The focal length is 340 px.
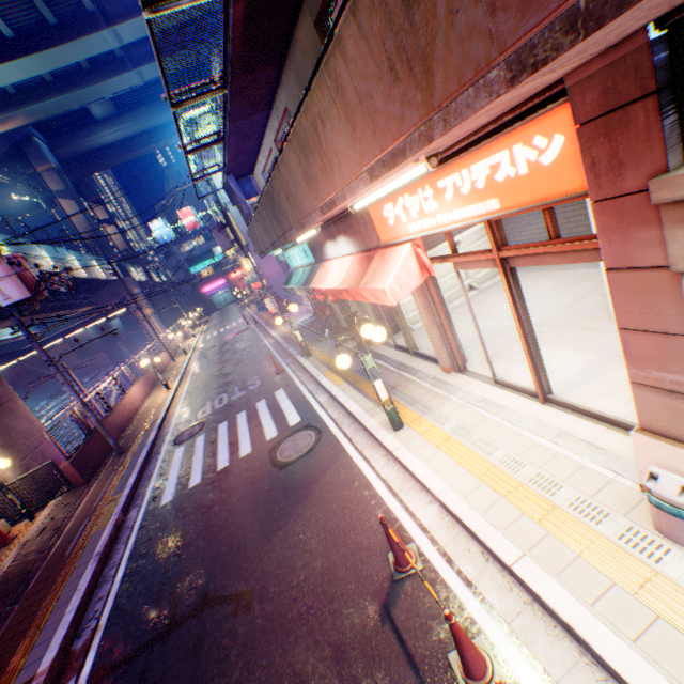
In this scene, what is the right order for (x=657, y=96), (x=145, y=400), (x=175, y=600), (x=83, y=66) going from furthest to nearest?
(x=83, y=66) > (x=145, y=400) > (x=175, y=600) > (x=657, y=96)

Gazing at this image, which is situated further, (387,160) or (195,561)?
(195,561)

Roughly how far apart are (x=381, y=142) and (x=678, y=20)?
2031 millimetres

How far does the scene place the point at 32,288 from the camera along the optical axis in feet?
37.8

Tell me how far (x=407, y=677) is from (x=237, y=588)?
2983 millimetres

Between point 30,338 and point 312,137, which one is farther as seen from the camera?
point 30,338

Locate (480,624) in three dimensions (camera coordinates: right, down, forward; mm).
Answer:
(1427, 2914, 3525)

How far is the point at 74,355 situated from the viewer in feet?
152

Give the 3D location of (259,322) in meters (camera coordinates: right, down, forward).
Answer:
(-7.13, -1.70, 29.42)

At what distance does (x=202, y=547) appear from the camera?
6.50 meters

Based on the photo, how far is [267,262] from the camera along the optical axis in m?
25.9

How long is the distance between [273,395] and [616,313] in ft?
34.5

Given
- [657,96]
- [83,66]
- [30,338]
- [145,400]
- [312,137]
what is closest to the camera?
[657,96]

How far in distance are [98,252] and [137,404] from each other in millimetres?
27844

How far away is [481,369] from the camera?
7402 millimetres

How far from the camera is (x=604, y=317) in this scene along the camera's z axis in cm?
711

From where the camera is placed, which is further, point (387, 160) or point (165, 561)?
point (165, 561)

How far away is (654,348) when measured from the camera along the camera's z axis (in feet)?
9.62

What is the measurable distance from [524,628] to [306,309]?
2035 centimetres

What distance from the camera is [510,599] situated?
3598mm

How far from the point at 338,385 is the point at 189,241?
229 ft

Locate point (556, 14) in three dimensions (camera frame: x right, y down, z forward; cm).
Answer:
(101, -155, 162)

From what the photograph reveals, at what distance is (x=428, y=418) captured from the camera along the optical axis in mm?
6668
